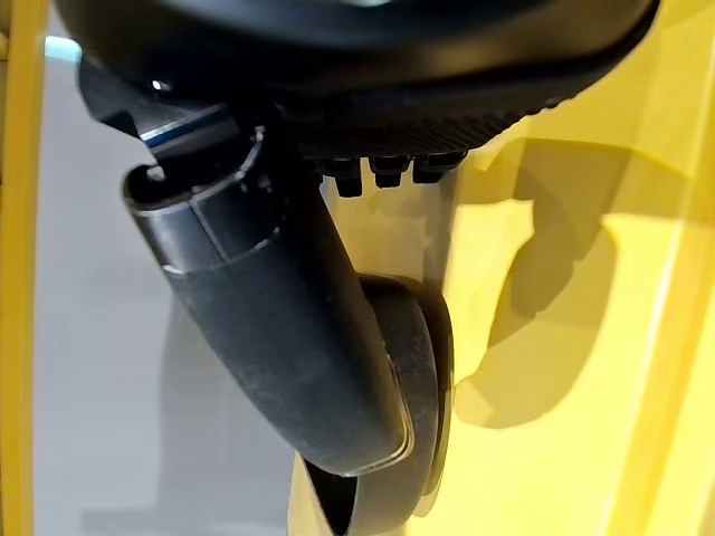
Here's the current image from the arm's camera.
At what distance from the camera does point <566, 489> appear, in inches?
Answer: 4.4 in.
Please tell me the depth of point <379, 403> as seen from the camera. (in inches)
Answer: 3.0 in.
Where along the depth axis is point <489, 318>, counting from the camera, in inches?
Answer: 6.0 in.
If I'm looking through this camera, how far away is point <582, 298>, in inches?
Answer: 4.5 in.
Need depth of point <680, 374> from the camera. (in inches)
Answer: 3.4 in.
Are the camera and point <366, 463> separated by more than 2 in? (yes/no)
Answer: Yes.
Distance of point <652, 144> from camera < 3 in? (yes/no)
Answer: No.
